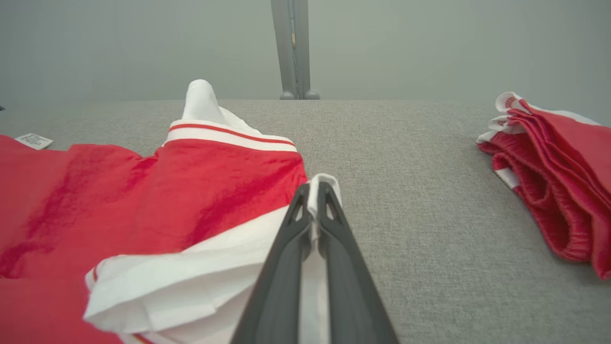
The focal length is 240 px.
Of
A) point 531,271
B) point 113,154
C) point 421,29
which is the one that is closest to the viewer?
point 531,271

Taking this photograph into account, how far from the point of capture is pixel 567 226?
0.152m

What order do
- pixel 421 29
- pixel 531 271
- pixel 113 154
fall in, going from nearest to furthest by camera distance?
pixel 531 271
pixel 113 154
pixel 421 29

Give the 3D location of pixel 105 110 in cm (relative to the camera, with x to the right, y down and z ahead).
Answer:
(-29.5, -9.1, 34.0)

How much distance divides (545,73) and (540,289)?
656mm

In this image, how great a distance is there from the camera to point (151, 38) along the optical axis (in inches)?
21.91

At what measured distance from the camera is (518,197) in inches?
7.47

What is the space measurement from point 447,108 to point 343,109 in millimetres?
135

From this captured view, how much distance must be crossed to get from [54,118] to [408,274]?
491mm

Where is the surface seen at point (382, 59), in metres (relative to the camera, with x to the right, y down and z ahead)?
(0.183, -0.264, 0.556)

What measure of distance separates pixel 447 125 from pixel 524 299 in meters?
0.190

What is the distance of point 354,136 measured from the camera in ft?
0.838

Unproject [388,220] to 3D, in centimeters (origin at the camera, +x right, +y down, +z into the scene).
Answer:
(6.2, 3.7, 17.6)

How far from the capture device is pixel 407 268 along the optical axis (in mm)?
152

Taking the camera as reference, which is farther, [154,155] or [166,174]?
[154,155]

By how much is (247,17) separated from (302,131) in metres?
0.404

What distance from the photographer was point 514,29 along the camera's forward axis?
1.578 ft

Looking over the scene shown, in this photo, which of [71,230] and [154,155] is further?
[154,155]

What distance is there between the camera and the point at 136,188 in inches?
7.86

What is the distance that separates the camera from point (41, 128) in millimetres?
306

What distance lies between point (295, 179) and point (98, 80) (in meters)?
0.779

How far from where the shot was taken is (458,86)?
1.891 ft
